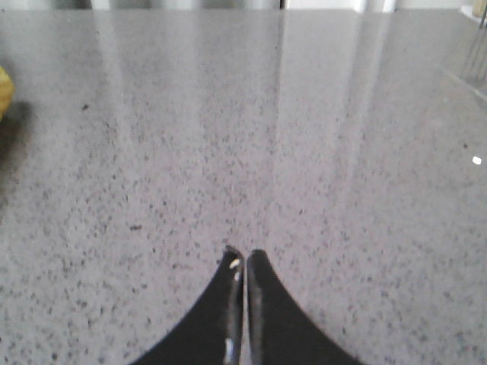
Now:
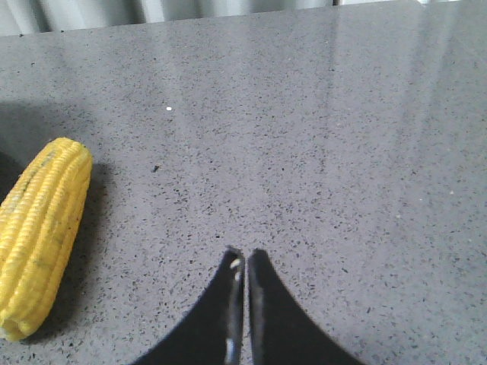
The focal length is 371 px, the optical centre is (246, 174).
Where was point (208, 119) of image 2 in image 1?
[148, 74]
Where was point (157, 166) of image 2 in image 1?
[86, 105]
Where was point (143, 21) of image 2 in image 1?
[89, 8]
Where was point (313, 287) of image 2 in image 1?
[244, 195]
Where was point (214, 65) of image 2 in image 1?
[160, 40]
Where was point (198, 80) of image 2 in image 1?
[142, 48]
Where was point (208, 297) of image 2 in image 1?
on the gripper
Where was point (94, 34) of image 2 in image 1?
[37, 13]
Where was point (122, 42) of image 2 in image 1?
[65, 19]
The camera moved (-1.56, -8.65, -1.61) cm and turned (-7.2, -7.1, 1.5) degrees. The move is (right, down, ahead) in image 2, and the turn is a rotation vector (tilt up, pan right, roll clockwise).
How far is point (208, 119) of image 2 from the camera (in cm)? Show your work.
In image 1: (148, 74)
Lens distortion: small
Corrected for the turn = (148, 74) rotated by (7.2, 7.1, -1.5) degrees = (190, 27)
Parallax in y = 27 − 119 = -92 px
Pixels from centre = 27 − 174 = -147 px
Depth = (focal length × move down − pixels from centre × move ahead) / parallax = (371 × (-8.65) − (-147) × (-1.61)) / (-92) = (-3209.15 − 236.67) / (-92) = -3445.82 / (-92) = 37.5 cm
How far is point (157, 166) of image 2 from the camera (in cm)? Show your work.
In image 1: (86, 105)
Lens distortion: small
Corrected for the turn = (86, 105) rotated by (7.2, 7.1, -1.5) degrees = (132, 63)
Parallax in y = 63 − 166 = -103 px
Pixels from centre = 63 − 174 = -111 px
Depth = (focal length × move down − pixels from centre × move ahead) / parallax = (371 × (-8.65) − (-111) × (-1.61)) / (-103) = (-3209.15 − 178.71) / (-103) = -3387.86 / (-103) = 32.9 cm
